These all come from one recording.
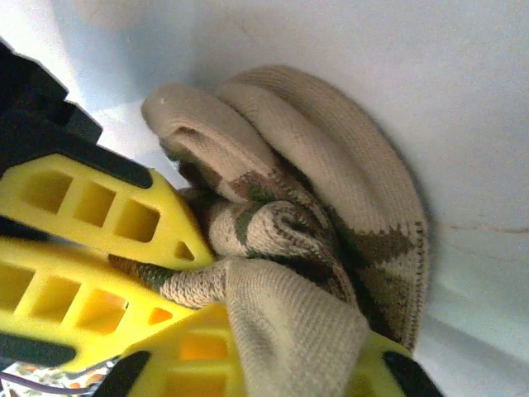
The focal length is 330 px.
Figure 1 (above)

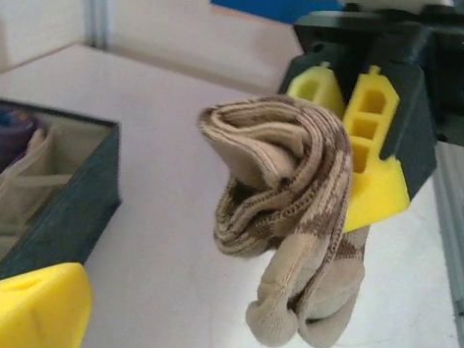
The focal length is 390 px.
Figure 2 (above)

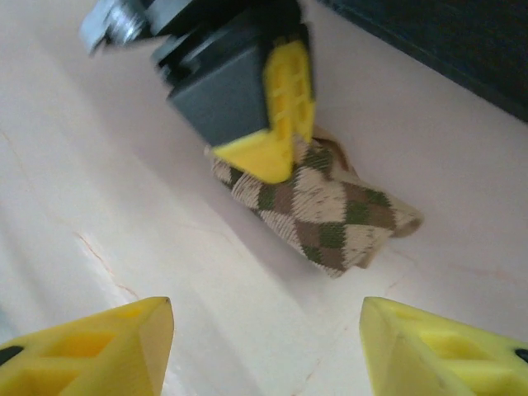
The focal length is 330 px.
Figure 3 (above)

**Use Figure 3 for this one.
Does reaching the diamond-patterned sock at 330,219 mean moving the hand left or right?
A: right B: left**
A

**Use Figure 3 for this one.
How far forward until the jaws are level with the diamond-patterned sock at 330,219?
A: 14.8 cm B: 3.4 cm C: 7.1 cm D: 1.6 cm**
C

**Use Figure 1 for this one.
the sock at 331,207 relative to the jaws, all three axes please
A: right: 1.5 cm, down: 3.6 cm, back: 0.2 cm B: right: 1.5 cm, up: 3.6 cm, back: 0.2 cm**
B

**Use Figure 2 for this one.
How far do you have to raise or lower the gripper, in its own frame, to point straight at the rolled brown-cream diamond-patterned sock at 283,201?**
up: 0.6 cm

